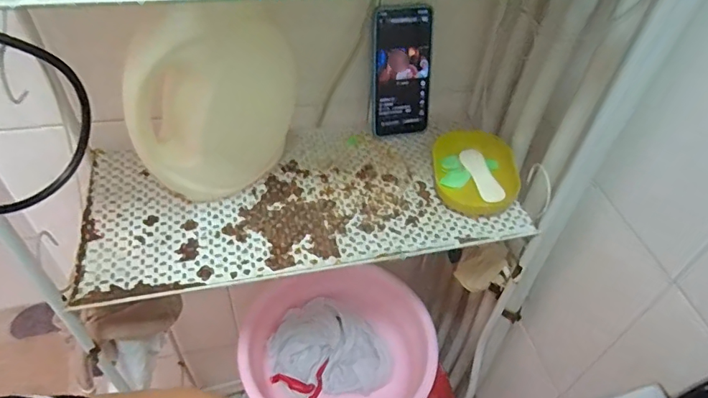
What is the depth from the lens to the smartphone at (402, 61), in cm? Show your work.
Opposite edges: (403, 5), (401, 134)
Actual size across the view ≈ 17.8 cm
Size in the image = √((403 − 401)² + (134 − 5)²) = 129 px
Focal length ≈ 490 px
Depth = focal length × actual size / size in the image = 490 × 17.8 / 129 = 67.6 cm
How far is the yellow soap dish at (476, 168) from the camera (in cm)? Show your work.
Opposite edges: (433, 173), (519, 173)
Actual size across the view ≈ 11.4 cm
Size in the image = 519 − 433 = 86 px
Depth = focal length × actual size / size in the image = 490 × 11.4 / 86 = 65.0 cm
